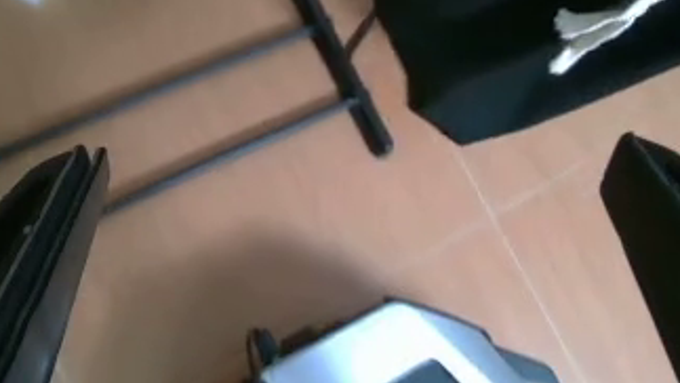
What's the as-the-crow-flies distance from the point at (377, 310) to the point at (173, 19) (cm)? 65.4
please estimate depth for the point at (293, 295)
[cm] 120.9
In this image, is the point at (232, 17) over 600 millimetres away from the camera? yes
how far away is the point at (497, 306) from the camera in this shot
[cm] 130.9
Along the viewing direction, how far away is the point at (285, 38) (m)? 1.280
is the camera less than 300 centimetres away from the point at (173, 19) yes
